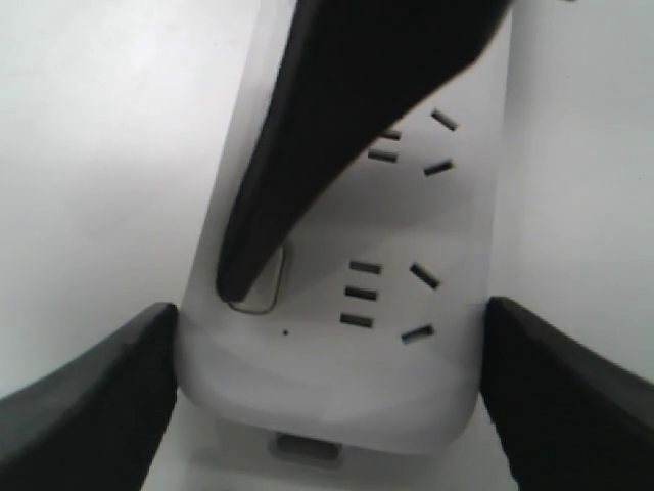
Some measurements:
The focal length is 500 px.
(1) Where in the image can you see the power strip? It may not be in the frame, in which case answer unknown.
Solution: x=409, y=380
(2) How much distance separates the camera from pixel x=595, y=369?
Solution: 8.3 cm
